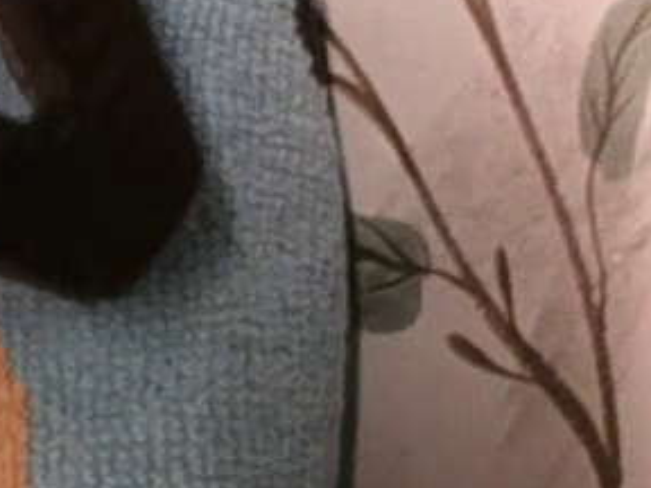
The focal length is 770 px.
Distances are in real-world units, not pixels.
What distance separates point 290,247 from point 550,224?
1.16 inches

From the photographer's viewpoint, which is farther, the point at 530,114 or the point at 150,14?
the point at 530,114

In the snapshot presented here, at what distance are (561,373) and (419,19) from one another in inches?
1.79

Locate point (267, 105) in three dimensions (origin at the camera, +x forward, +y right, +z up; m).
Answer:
(0.073, -0.005, 0.013)

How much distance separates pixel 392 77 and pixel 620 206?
33 mm

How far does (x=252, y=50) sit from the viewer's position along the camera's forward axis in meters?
0.07

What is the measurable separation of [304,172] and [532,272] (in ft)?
0.09

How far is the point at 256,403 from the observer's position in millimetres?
69

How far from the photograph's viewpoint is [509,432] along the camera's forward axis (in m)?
0.08

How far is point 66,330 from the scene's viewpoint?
62mm

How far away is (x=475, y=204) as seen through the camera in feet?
0.29

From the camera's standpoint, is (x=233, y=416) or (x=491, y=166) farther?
(x=491, y=166)

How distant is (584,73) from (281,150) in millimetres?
35

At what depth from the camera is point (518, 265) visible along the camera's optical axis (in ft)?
0.28

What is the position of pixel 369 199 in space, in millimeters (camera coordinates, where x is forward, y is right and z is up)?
(96, 6, 5)

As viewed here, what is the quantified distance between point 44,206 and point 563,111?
5.6cm

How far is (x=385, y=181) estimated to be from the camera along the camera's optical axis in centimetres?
9.5

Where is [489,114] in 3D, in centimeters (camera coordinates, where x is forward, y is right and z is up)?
(8.8, 1.9, 1.5)

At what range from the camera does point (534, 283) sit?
8.3 cm

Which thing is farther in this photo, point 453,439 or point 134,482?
point 453,439

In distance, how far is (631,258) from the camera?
0.252ft
